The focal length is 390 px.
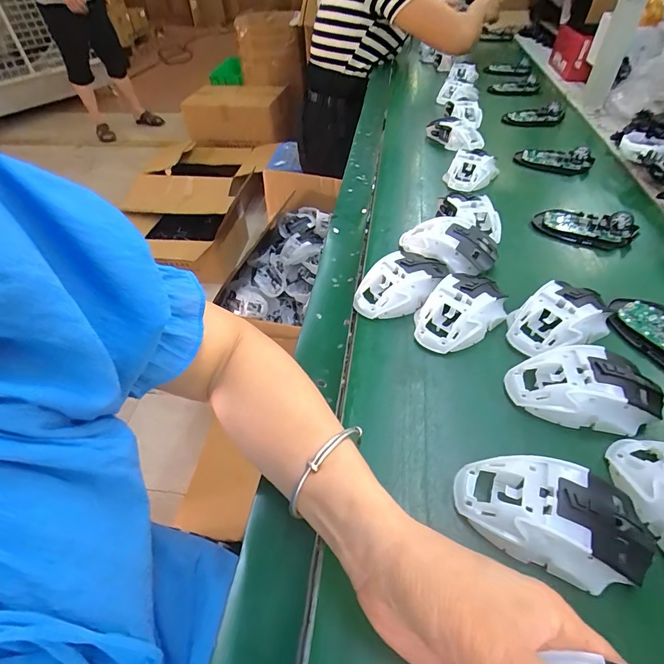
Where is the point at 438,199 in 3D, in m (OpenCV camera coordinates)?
(0.150, -0.187, 0.543)

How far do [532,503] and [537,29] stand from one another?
4.677 feet

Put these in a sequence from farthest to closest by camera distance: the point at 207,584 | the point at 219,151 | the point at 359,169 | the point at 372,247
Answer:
the point at 219,151
the point at 359,169
the point at 372,247
the point at 207,584

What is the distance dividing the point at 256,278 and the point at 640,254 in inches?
29.91

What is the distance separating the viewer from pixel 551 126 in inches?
29.63

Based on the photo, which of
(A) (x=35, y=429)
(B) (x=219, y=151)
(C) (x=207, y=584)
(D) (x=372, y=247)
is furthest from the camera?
(B) (x=219, y=151)

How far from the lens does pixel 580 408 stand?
30.2 cm

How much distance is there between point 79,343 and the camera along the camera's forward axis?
0.587ft

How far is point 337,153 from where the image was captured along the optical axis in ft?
3.848

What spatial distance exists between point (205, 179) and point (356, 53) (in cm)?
103.9

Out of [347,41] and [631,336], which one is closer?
[631,336]

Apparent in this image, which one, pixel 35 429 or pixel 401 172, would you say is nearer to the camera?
pixel 35 429

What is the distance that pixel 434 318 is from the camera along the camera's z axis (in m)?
0.383

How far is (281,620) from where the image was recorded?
239 mm

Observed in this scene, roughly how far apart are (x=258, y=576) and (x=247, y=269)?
0.842m

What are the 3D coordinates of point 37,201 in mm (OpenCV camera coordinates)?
(-138, -61, 181)

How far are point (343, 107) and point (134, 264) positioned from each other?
1.074 metres

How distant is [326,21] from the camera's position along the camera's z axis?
3.197 feet

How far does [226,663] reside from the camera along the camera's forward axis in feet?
0.728

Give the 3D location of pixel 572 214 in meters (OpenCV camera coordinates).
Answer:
(0.318, -0.156, 0.512)

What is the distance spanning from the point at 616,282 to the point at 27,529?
56.6 cm

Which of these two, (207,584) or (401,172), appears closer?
(207,584)

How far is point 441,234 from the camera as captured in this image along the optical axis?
456 millimetres
